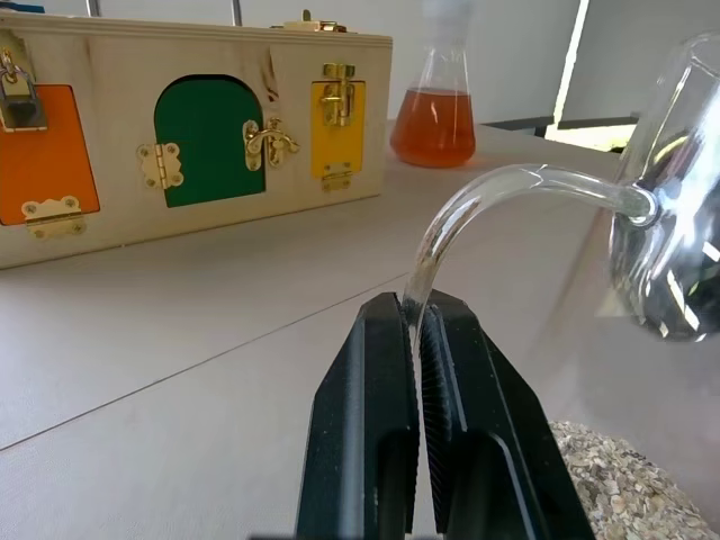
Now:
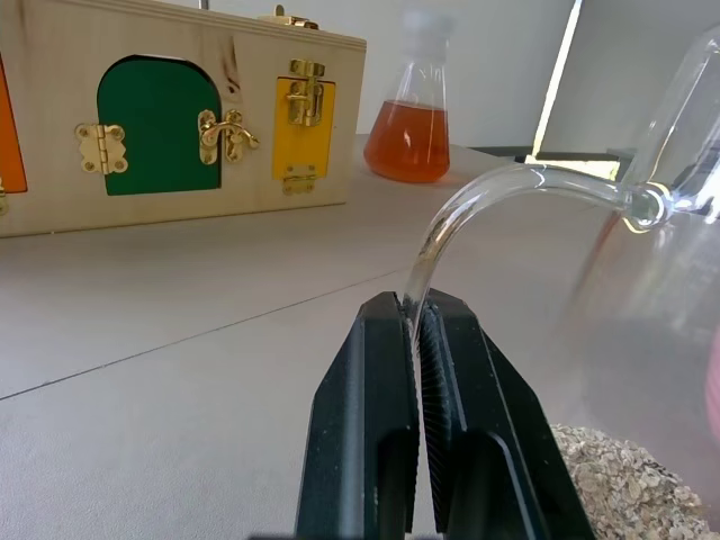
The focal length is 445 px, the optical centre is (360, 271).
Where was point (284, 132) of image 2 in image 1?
[320, 133]
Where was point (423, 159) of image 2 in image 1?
[449, 144]
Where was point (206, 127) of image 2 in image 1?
[250, 136]
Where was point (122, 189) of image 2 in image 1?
[179, 201]
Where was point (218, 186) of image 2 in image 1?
[263, 190]
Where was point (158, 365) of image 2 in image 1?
[241, 360]
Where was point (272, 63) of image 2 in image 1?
[307, 69]
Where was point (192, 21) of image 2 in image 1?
[232, 39]
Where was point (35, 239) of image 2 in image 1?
[108, 252]
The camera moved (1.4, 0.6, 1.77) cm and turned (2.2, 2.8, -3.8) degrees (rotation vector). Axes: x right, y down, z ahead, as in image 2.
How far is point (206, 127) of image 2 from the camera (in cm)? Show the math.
Match in image 1: (250, 136)
Lens distortion: small
Corrected for the turn = (250, 136) rotated by (-2.2, -2.8, 3.8) degrees = (237, 145)
Disparity in x = 237 − 206 = 31 px
Pixels from centre = 237 − 360 = -123 px
Depth = (focal length × move right − pixels from centre × move ahead) / disparity = (445 × 1.4 − (-123) × 1.77) / 31 = (623 − (-217.71)) / 31 = 840.71 / 31 = 27.1 cm
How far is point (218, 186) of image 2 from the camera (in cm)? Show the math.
Match in image 1: (263, 190)
Lens distortion: small
Corrected for the turn = (263, 190) rotated by (-2.2, -2.8, 3.8) degrees = (246, 200)
Disparity in x = 246 − 218 = 28 px
Pixels from centre = 246 − 360 = -114 px
Depth = (focal length × move right − pixels from centre × move ahead) / disparity = (445 × 1.4 − (-114) × 1.77) / 28 = (623 − (-201.78)) / 28 = 824.78 / 28 = 29.5 cm
